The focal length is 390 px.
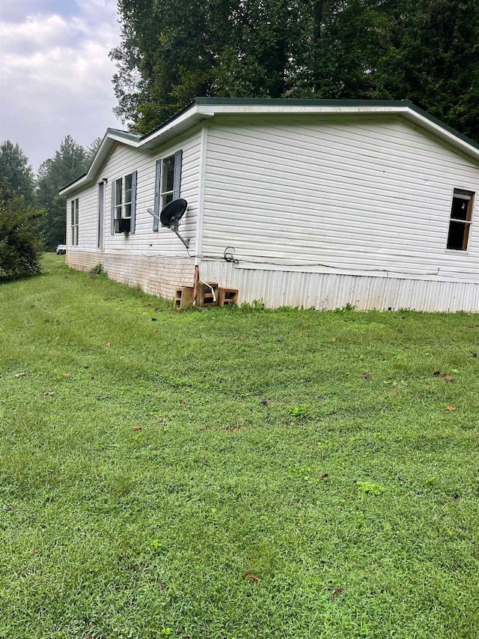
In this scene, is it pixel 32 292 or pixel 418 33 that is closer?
pixel 32 292

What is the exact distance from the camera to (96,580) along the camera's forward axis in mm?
1807

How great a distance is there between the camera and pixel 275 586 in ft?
5.97

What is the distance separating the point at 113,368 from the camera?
4469mm

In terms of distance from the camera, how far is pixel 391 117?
880cm

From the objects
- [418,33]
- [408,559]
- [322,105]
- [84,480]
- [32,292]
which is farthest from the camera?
[418,33]

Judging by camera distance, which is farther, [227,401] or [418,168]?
[418,168]

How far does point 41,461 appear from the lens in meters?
2.68

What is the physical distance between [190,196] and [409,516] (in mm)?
6505

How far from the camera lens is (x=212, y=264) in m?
7.43

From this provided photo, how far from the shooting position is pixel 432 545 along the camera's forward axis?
2111 millimetres

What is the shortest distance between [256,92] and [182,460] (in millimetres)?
18824

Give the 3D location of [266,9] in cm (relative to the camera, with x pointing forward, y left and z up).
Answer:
(1831, -127, 1443)

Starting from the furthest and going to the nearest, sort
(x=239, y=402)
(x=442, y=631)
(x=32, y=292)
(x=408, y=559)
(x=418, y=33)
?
(x=418, y=33) > (x=32, y=292) > (x=239, y=402) > (x=408, y=559) > (x=442, y=631)

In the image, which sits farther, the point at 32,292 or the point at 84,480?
the point at 32,292

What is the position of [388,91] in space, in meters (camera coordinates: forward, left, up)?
(16.53, -6.25, 9.60)

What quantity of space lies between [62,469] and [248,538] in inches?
52.5

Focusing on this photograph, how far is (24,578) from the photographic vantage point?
1796 millimetres

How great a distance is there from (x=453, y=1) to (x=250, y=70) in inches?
315

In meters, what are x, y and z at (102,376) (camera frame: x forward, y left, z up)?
(4.30, 1.50, -0.62)

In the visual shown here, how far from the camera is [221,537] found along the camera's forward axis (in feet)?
6.86

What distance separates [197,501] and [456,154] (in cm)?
1062

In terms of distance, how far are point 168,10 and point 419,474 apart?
22077 millimetres
